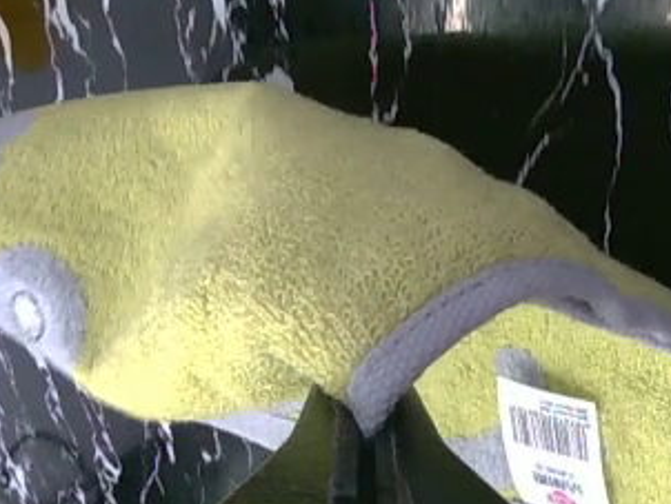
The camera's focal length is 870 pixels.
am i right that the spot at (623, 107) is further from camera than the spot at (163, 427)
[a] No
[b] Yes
[a] No
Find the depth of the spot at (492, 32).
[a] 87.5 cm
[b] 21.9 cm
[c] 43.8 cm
[b] 21.9 cm
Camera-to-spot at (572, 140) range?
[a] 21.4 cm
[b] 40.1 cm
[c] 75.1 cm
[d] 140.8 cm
[a] 21.4 cm
